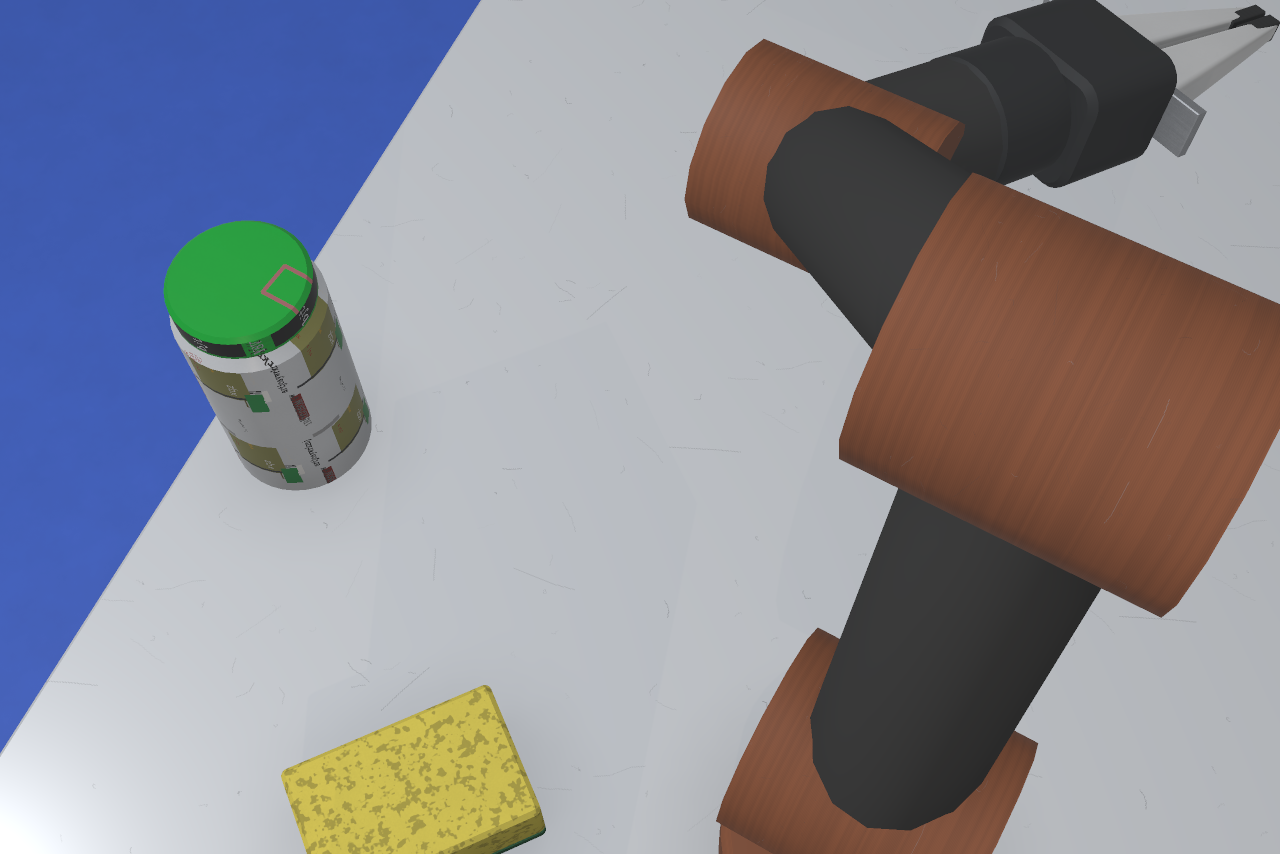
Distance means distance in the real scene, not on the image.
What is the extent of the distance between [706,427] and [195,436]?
3.886 ft

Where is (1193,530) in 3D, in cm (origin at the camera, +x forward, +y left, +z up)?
(33.0, -12.0, -2.3)

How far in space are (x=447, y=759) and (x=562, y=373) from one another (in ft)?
0.691

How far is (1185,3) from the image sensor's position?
2.812ft

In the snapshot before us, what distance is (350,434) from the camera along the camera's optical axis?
69.8 cm

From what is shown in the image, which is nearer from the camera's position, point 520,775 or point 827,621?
point 520,775

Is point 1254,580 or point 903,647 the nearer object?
point 903,647

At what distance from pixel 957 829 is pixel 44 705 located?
0.407 metres

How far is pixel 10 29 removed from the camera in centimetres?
208.1

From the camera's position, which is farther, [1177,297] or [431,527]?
[431,527]

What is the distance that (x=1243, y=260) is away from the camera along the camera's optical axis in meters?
0.775

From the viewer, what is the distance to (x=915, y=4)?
0.859 m

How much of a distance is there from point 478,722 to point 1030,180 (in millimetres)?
410

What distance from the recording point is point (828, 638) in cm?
54.0

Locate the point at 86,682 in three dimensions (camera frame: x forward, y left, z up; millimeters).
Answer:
(675, 246, -114)

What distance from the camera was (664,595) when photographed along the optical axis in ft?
2.269

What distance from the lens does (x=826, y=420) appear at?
2.406ft

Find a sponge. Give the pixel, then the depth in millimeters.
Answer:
(419,787), 614 millimeters
